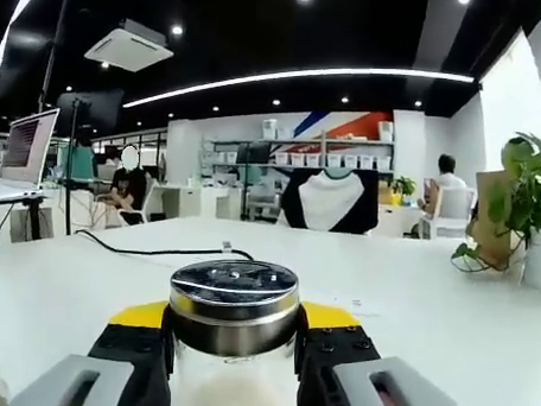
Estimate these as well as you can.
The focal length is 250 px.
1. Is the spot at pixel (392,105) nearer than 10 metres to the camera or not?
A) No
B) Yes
B
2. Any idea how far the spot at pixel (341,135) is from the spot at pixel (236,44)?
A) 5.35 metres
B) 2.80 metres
B
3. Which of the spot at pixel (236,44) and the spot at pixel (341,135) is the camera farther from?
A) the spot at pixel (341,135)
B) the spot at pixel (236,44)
A
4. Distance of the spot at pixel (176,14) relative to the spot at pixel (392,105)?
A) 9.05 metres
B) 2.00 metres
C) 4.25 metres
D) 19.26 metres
C
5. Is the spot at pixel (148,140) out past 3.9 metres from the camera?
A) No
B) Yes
B
